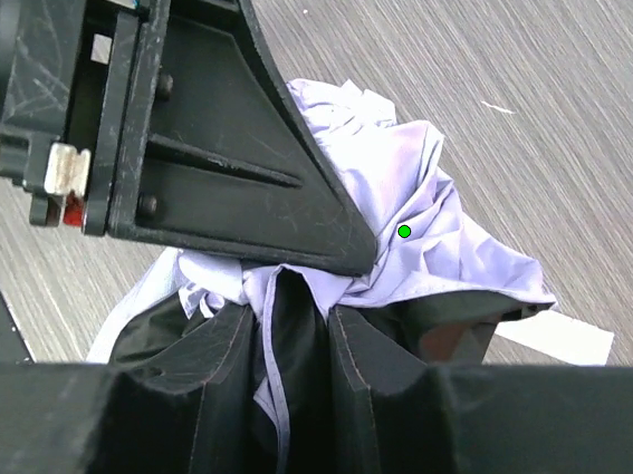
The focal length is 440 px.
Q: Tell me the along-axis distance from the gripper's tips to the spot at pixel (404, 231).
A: 0.012 m in the pointing direction.
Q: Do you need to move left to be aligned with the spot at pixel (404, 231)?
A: No
